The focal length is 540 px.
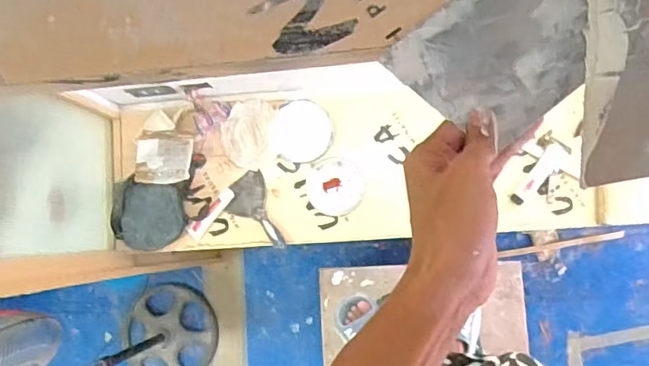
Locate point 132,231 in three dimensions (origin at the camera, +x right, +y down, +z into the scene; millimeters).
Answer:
(-528, 134, 1479)

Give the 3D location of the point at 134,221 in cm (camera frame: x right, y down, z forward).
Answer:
(-51.7, 10.4, 146.7)

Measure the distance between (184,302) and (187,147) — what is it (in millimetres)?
1124

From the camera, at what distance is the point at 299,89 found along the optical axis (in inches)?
56.74

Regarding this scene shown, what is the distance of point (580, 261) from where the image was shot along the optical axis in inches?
85.10

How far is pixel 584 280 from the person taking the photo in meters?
2.167

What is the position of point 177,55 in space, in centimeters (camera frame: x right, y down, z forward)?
(-10.5, -9.1, 38.5)

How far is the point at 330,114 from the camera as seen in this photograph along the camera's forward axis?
4.732ft

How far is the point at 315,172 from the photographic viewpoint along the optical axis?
1470 mm

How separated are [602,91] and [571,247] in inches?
79.77

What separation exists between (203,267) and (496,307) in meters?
1.280

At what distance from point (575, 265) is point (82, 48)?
85.77 inches

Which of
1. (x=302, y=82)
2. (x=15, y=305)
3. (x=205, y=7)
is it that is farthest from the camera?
(x=15, y=305)

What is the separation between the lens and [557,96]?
350 mm

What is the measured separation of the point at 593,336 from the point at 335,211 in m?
1.373

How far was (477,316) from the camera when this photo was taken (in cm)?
124.8

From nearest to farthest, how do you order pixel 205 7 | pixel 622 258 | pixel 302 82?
pixel 205 7
pixel 302 82
pixel 622 258

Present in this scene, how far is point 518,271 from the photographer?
160.8cm

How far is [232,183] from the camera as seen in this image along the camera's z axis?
1501 millimetres

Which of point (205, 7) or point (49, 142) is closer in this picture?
point (205, 7)

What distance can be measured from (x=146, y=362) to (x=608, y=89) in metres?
2.411

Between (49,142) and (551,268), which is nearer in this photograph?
(49,142)

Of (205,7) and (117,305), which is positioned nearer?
(205,7)
